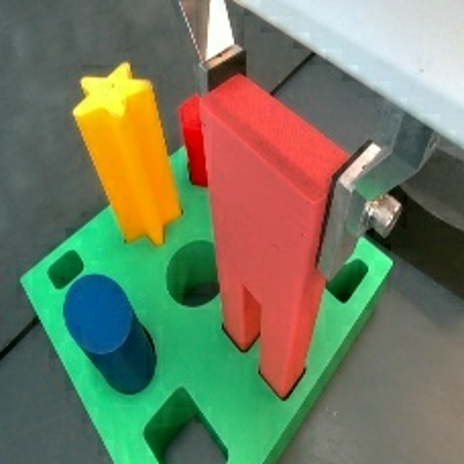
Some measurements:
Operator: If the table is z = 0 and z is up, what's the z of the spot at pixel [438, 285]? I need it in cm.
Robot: 0.0 cm
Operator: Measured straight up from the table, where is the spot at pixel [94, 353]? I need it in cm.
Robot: 9.8 cm
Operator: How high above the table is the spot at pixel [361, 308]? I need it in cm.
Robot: 4.9 cm
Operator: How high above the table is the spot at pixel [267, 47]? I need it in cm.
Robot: 4.0 cm
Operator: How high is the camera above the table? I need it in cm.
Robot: 26.7 cm
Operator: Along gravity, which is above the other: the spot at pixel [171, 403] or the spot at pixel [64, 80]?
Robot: the spot at pixel [64, 80]
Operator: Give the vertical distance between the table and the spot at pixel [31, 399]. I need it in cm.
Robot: 0.0 cm
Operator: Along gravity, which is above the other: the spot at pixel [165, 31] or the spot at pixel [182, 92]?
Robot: the spot at pixel [165, 31]
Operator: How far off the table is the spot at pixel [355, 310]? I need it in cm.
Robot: 5.0 cm
